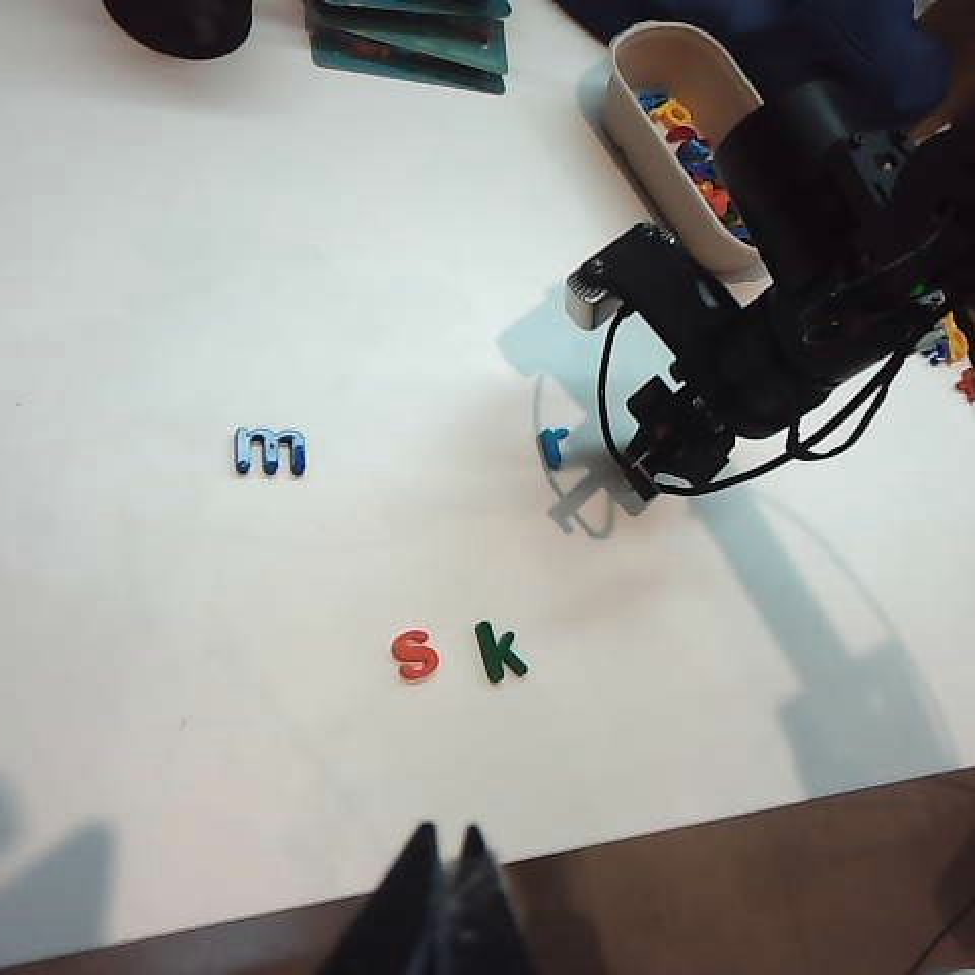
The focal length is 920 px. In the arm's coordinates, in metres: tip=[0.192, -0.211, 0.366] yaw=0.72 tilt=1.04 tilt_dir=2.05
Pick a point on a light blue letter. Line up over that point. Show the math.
Light blue letter: pixel (551, 447)
Going straight down, the gripper lands at: (187, 944)
Gap right in the picture ≈ 0.150 m
Gap up in the picture ≈ 0.264 m
Picture right, in the arm's axes = (cos(yaw), sin(yaw)) = (cos(0.72), sin(0.72)) = (0.752, 0.659)
Picture up, in the arm's axes = (-sin(yaw), cos(yaw)) = (-0.659, 0.752)
Move = gap right × picture right + gap up × picture up = 0.150 × (0.752, 0.659) + 0.264 × (-0.659, 0.752) = (-0.061, 0.297) m
Goal = tip + move = (0.192, -0.211) + (-0.061, 0.297) = (0.131, 0.086) m
Length of the move = √((-0.061)² + 0.297²) = 0.303 m
Lined up to begin with (within 0.02 m)? 0.303 ≥ 0.02, so no
